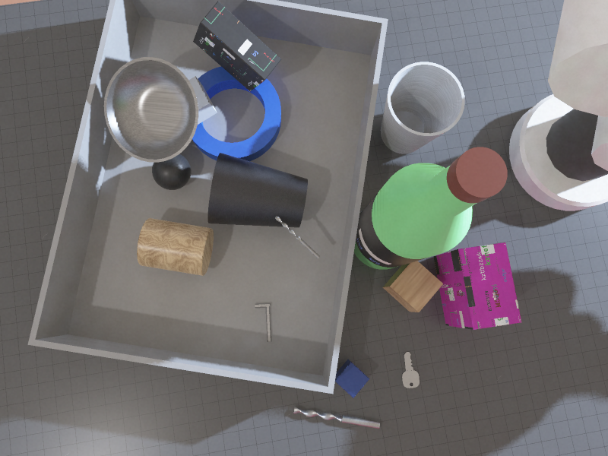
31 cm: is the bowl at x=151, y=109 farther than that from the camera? Yes
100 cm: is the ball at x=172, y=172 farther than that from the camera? No
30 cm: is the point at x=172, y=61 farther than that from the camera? Yes
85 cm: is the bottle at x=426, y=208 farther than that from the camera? No
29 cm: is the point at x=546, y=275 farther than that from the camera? Yes
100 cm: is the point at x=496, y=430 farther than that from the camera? No
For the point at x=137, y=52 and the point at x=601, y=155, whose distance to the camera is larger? The point at x=137, y=52
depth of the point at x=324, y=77 Roughly 60.6 cm
